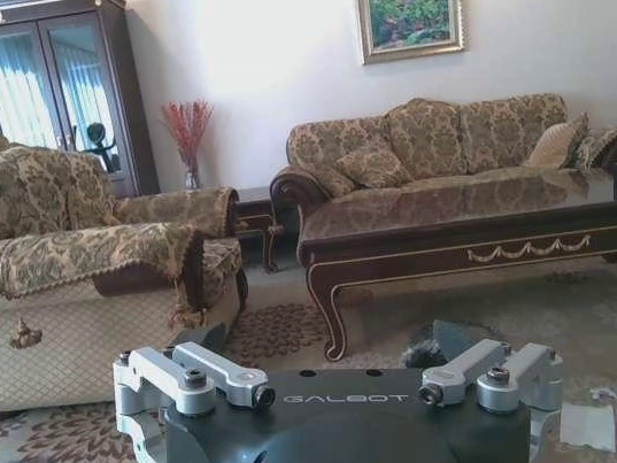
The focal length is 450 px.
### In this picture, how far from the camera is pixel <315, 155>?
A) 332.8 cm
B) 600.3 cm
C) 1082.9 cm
A

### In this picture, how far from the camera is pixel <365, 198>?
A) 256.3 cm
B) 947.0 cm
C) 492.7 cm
A

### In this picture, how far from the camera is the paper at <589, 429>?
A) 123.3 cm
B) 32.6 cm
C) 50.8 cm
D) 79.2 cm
A

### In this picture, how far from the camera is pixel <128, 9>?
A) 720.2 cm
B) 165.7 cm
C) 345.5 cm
C

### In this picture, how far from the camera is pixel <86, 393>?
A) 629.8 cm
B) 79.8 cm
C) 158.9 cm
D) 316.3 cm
C

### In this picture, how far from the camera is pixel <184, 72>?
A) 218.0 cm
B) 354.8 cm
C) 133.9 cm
B

